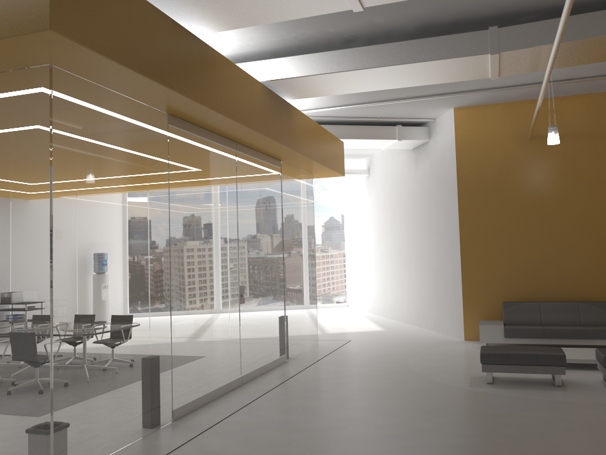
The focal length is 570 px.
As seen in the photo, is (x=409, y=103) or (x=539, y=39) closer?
(x=539, y=39)

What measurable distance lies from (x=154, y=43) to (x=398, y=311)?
10594 mm

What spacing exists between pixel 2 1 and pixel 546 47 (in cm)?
559

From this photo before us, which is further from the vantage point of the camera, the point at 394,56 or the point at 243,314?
the point at 243,314

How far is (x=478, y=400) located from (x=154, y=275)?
152 inches

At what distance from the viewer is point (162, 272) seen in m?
5.92

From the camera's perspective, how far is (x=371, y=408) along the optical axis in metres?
6.24

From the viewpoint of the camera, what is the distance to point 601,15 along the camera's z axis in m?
6.28

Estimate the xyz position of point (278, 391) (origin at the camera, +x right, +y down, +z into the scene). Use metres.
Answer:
(-0.31, 2.07, 7.18)

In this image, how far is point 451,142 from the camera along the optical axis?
11173mm

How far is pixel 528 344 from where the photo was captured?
33.4ft

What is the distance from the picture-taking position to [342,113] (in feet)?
36.8

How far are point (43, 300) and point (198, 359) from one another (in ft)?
8.12

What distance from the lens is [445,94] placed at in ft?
32.8

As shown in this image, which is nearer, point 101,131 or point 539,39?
point 101,131

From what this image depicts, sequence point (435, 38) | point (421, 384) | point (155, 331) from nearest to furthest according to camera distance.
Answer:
point (155, 331)
point (435, 38)
point (421, 384)

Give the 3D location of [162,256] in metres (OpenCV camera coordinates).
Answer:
(-1.47, 0.30, 5.93)

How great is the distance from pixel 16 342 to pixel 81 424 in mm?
852

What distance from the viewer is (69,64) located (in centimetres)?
456

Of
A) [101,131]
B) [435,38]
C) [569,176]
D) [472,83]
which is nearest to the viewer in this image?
[101,131]

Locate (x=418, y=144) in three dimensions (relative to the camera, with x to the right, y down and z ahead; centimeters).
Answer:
(258, -185, 1261)

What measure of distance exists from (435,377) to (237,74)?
4742 mm

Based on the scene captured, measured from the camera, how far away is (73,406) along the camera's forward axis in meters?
4.61
